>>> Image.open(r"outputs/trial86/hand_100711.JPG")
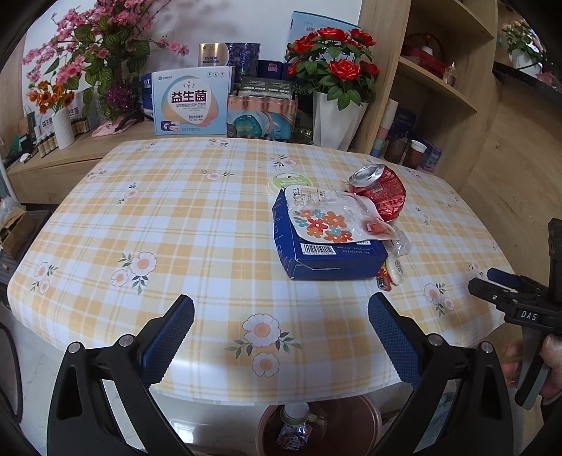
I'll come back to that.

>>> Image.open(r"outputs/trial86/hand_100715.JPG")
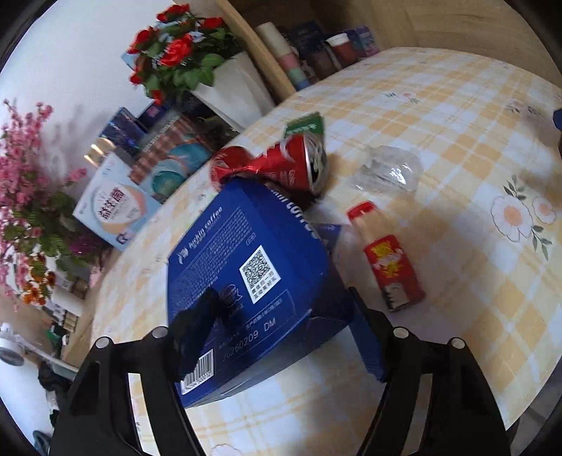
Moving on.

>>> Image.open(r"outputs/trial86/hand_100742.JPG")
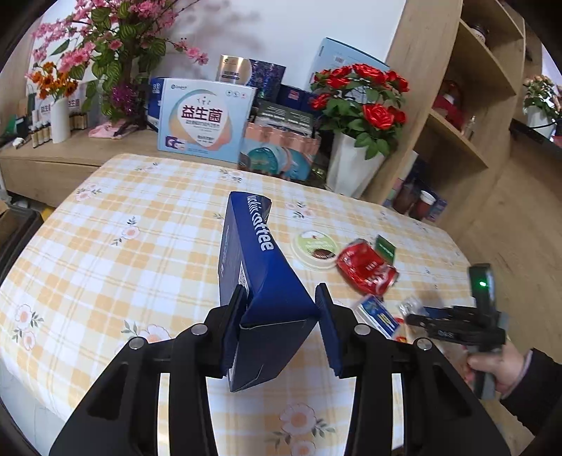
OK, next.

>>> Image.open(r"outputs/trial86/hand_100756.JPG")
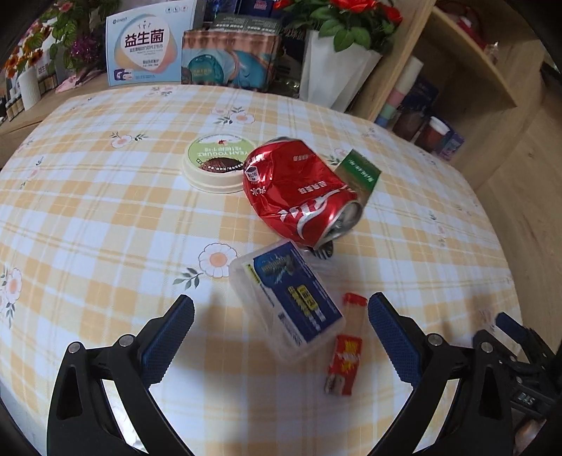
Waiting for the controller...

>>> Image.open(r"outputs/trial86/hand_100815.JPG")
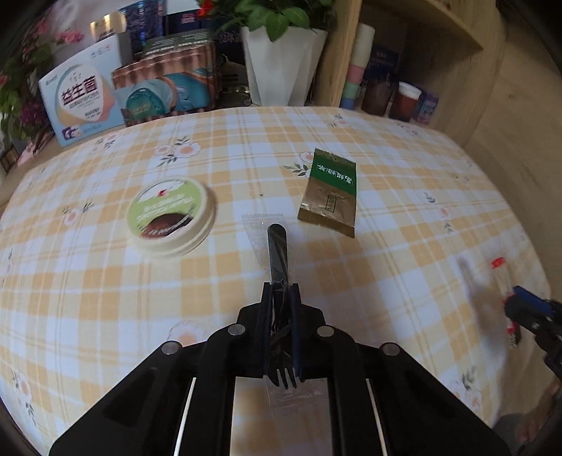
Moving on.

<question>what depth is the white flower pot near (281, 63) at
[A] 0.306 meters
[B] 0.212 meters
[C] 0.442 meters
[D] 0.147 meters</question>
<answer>A</answer>
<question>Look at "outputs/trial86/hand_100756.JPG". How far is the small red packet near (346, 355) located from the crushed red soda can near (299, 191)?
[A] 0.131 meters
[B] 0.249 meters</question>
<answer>A</answer>
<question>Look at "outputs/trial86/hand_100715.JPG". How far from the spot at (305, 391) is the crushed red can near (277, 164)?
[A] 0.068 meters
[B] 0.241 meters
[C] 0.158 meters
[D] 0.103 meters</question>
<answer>C</answer>
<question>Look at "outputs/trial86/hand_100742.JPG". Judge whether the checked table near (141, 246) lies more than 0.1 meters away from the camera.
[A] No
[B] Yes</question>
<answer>B</answer>
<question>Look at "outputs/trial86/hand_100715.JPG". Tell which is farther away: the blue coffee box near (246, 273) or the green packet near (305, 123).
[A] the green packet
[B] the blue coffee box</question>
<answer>A</answer>
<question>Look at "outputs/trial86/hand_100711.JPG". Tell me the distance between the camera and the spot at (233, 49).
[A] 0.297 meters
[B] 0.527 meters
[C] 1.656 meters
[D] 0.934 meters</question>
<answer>B</answer>
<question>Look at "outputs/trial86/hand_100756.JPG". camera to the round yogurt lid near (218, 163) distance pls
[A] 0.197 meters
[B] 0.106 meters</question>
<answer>A</answer>
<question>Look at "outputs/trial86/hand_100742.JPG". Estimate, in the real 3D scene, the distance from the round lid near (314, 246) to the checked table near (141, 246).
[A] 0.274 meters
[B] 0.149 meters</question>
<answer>A</answer>
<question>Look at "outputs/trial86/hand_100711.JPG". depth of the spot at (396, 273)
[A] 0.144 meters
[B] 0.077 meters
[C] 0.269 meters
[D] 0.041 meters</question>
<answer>C</answer>
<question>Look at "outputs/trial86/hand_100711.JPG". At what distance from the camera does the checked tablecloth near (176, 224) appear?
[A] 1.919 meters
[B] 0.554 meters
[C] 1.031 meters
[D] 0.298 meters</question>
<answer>D</answer>
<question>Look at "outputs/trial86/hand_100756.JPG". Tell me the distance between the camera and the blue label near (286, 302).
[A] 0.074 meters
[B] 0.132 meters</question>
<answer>B</answer>
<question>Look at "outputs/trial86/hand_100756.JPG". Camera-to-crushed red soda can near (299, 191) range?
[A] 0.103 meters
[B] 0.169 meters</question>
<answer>B</answer>
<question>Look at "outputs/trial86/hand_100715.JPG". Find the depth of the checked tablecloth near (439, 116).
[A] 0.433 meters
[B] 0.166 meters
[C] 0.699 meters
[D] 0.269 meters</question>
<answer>B</answer>
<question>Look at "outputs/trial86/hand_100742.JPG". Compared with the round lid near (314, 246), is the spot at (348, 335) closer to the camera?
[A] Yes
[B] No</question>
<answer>A</answer>
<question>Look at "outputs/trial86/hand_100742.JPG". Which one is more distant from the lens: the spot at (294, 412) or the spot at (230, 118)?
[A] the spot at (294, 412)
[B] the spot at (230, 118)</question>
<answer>B</answer>
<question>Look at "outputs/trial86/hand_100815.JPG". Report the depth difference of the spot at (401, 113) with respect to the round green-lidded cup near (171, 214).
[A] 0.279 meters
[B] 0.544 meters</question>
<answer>A</answer>
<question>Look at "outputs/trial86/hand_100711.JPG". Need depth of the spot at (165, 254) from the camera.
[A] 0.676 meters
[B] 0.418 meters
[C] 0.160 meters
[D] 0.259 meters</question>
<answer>D</answer>
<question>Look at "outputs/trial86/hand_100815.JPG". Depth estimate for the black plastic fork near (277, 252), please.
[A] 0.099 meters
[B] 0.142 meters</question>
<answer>B</answer>
